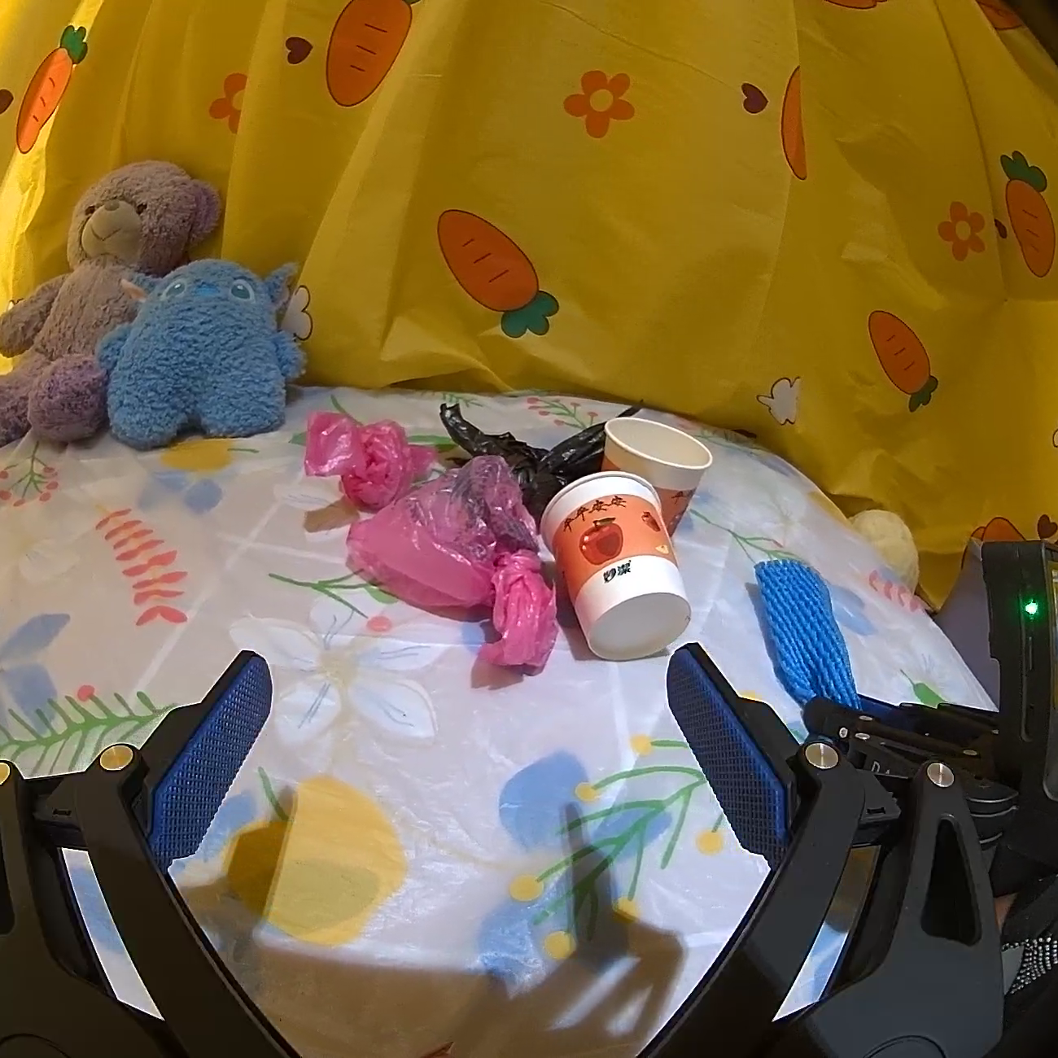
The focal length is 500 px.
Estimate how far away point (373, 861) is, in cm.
13.7
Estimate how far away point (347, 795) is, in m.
0.16
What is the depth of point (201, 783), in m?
0.07
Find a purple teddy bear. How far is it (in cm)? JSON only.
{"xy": [69, 302], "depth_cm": 37.2}
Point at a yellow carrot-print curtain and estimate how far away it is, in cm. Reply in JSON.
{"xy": [637, 204], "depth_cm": 39.3}
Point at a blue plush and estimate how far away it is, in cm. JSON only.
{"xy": [199, 359], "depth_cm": 35.8}
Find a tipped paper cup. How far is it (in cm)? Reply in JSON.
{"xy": [617, 570], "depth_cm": 21.9}
